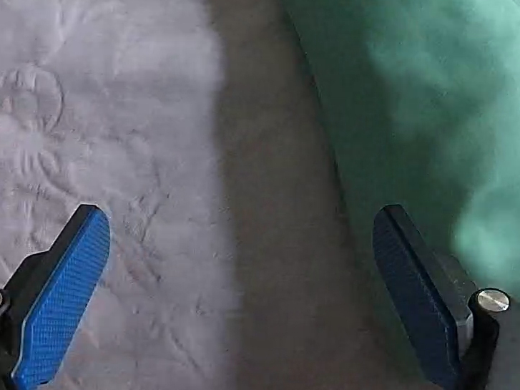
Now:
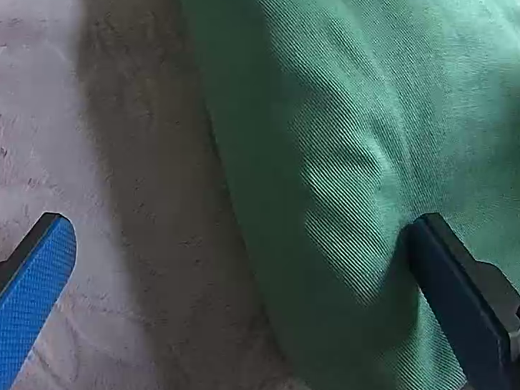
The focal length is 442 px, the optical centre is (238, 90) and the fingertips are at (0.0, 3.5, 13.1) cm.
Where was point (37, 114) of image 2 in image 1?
[198, 162]
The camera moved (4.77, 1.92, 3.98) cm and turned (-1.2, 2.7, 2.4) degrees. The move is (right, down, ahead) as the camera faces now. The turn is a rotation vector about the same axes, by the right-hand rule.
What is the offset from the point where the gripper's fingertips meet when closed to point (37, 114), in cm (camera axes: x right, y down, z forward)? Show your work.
Match in image 1: (198, 162)
Lens distortion: too large to triangulate
Estimated depth: about 15.6 cm
Right of the camera: about -7.6 cm
Down from the camera: about 0.9 cm
Offset = (right, down, depth) - fingertips = (-7.6, 0.9, 15.6) - (0.0, 3.5, 13.1) = (-7.6, -2.6, 2.5) cm
Between the fingers? no
